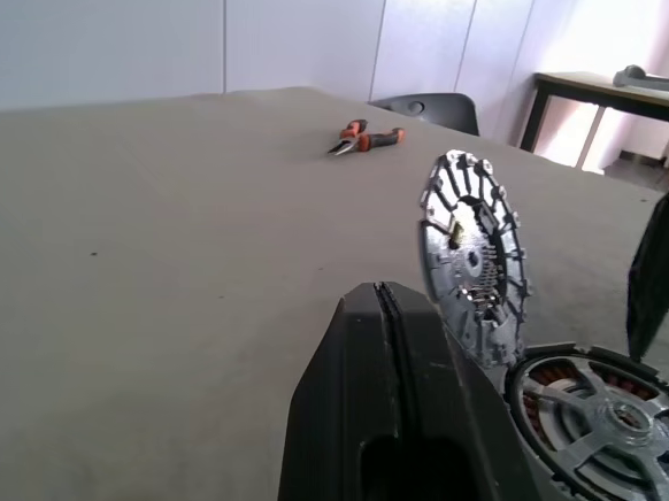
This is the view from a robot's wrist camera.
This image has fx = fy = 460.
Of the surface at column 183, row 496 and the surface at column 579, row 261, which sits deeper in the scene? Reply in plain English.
Comparing the surface at column 183, row 496 with the surface at column 579, row 261, the object at greater depth is the surface at column 579, row 261.
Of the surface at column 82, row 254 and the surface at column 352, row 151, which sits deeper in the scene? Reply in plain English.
Comparing the surface at column 82, row 254 with the surface at column 352, row 151, the object at greater depth is the surface at column 352, row 151.
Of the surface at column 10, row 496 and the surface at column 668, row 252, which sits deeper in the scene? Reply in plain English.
Comparing the surface at column 10, row 496 with the surface at column 668, row 252, the object at greater depth is the surface at column 668, row 252.
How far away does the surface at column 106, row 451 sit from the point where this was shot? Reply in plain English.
In camera coordinates, the surface at column 106, row 451 has a depth of 0.173 m.
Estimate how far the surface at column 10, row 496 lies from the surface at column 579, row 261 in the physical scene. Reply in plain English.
The vector from the surface at column 579, row 261 to the surface at column 10, row 496 has a length of 0.388 m.
